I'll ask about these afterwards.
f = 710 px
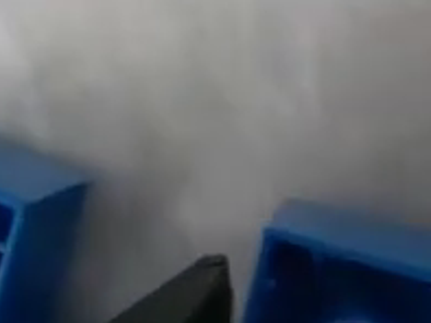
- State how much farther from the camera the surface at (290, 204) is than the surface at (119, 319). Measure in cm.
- 2.2 cm.
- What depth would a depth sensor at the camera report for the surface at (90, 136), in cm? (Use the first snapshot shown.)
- 11.5 cm.
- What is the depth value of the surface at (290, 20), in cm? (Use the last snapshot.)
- 10.3 cm.
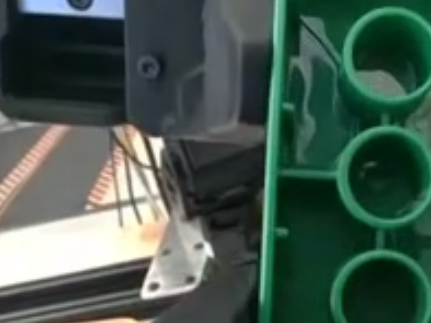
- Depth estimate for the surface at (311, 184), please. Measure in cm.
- 9.8 cm.
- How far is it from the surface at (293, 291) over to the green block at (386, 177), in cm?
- 2.0 cm.
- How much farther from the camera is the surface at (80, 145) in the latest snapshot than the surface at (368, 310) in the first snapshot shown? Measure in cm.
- 352.7 cm.
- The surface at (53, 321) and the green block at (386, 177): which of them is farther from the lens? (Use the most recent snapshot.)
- The surface at (53, 321).
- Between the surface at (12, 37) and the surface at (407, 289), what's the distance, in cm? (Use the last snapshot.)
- 11.1 cm.
